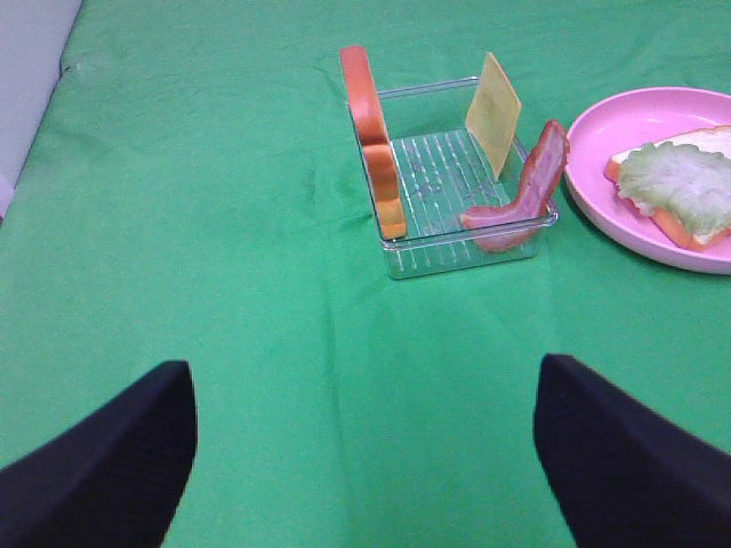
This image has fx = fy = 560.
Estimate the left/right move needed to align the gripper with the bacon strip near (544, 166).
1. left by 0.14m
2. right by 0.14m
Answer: 2
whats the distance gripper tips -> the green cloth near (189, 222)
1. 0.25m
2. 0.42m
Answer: 2
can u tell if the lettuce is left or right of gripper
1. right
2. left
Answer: 1
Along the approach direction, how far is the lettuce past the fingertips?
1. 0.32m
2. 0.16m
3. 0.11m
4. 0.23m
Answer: 1
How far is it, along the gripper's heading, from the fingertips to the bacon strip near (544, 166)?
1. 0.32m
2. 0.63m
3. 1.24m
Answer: 1
